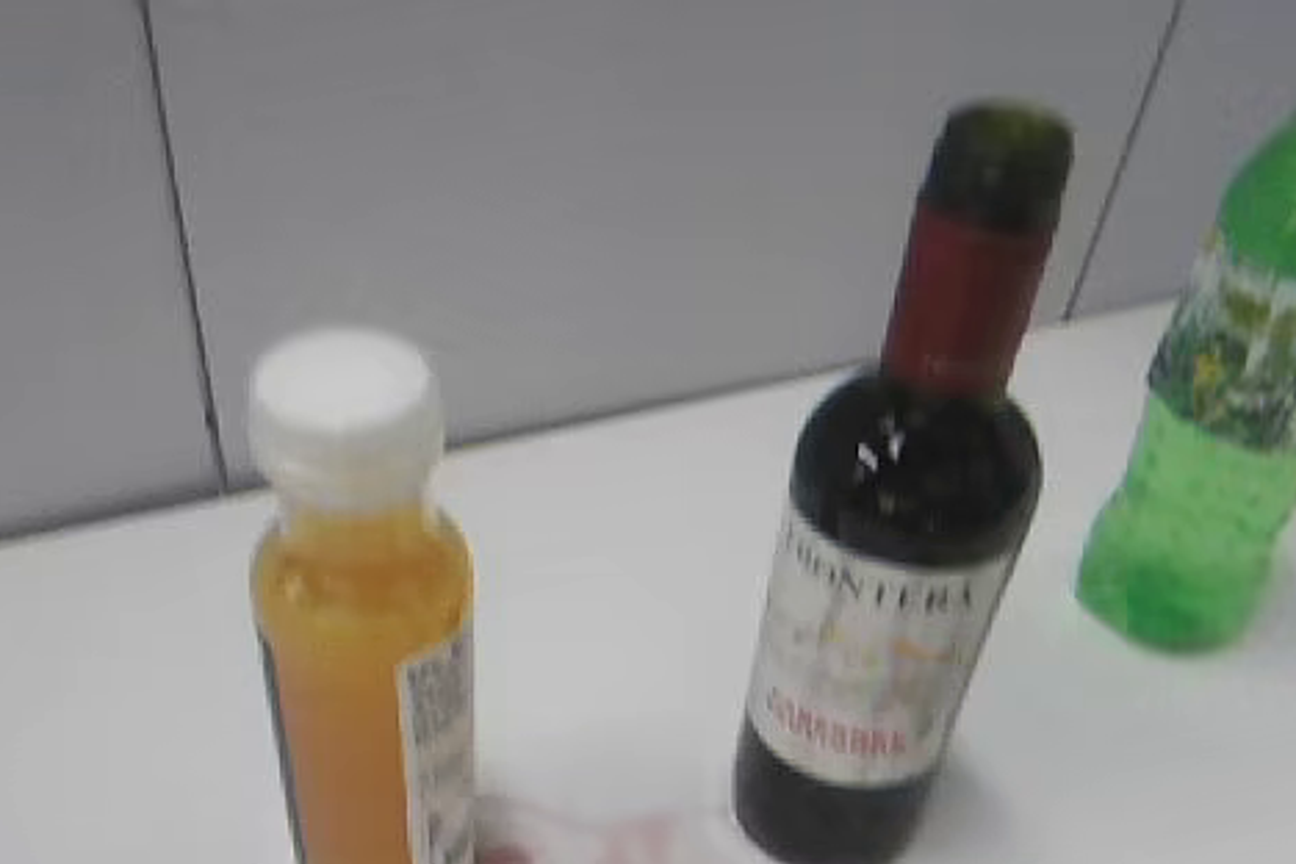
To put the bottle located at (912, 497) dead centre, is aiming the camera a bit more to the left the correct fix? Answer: no
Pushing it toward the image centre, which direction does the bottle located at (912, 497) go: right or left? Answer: left
